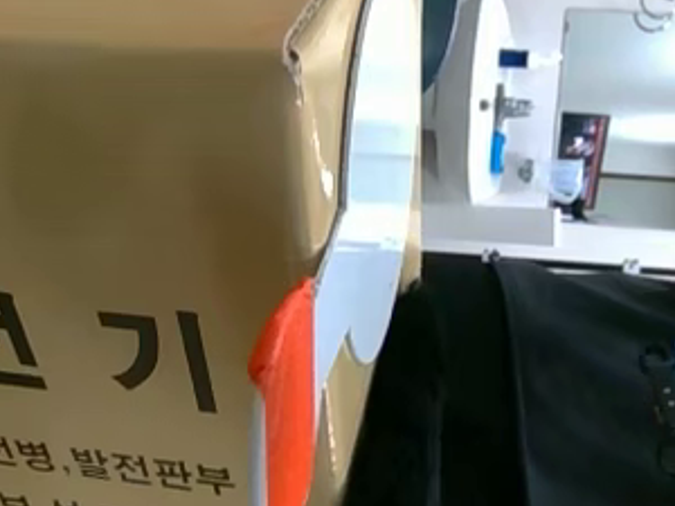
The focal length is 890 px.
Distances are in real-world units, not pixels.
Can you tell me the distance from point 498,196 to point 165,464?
95.27 inches

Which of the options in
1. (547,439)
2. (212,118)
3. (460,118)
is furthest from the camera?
(460,118)

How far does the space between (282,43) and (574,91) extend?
2780 mm

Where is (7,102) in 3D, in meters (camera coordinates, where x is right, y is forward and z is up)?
(-0.039, 0.109, 0.018)

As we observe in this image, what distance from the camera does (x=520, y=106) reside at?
2.48 m

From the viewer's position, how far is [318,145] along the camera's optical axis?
11.1cm

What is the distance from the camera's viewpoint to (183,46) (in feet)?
0.33

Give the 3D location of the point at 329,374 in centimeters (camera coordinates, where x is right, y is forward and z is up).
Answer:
(-0.1, 12.7, -1.8)

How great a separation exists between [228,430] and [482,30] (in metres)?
2.26

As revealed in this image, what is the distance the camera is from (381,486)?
154 mm

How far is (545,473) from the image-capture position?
0.86m

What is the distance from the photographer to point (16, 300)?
0.422 feet

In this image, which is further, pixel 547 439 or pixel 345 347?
pixel 547 439

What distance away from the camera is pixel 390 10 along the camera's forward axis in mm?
148

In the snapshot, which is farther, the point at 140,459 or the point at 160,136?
the point at 140,459

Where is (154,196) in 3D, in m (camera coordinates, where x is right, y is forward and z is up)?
(-0.023, 0.112, 0.007)

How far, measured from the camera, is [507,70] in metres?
2.50

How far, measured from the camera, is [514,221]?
2277 millimetres

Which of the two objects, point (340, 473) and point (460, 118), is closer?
point (340, 473)

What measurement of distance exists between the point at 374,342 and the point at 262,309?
0.04 metres

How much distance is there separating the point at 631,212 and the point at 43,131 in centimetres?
288.2

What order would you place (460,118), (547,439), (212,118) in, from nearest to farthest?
(212,118)
(547,439)
(460,118)

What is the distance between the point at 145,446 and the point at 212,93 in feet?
0.22
